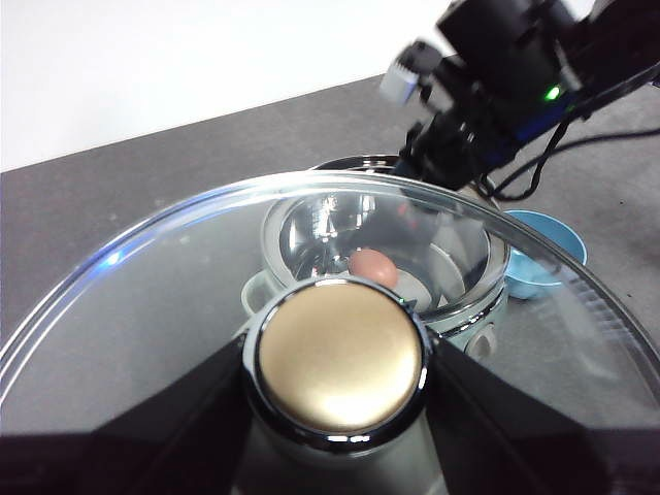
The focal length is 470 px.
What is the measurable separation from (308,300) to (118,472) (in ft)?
0.18

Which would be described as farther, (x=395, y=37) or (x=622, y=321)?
(x=395, y=37)

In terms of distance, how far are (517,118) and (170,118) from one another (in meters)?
0.67

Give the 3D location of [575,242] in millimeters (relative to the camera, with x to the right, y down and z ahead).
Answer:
(276, -6, 546)

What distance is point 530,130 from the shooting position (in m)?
0.34

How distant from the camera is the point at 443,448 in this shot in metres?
0.11

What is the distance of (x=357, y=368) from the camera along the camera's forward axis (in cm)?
9.8

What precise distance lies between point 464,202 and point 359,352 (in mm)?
121

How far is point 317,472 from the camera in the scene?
0.11m

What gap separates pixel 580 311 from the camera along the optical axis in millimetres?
171

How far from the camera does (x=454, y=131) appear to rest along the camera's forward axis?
359 millimetres

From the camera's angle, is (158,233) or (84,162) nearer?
(158,233)

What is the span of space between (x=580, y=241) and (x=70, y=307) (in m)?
0.53

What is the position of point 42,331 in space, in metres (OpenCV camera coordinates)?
(-0.097, 0.027, 0.154)

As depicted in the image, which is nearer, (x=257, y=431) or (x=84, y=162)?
(x=257, y=431)

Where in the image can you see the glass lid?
[187,279]

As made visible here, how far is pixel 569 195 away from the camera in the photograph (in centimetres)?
68.9

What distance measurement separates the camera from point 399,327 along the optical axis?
4.14 inches
